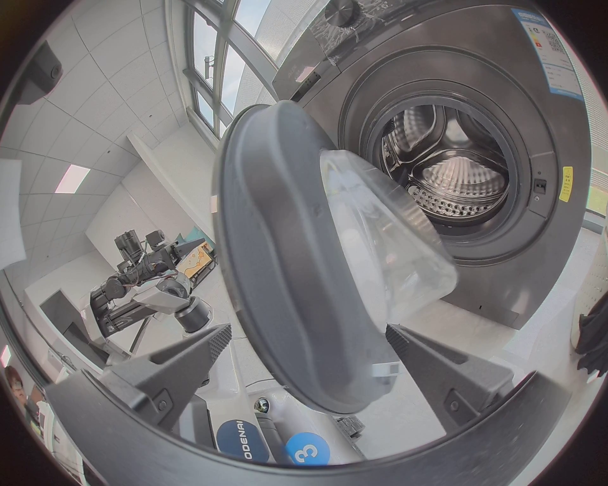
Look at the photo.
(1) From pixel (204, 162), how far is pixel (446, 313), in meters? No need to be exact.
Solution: The distance is about 3.94 meters.
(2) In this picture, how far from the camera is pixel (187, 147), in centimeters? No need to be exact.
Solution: Around 260 centimeters.
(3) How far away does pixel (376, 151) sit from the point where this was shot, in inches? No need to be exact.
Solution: 12 inches.
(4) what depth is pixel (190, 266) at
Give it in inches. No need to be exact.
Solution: Close to 85 inches.
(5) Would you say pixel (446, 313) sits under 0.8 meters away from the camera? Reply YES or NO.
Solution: YES.
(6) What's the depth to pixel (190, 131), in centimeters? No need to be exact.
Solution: Maybe 260 centimeters.
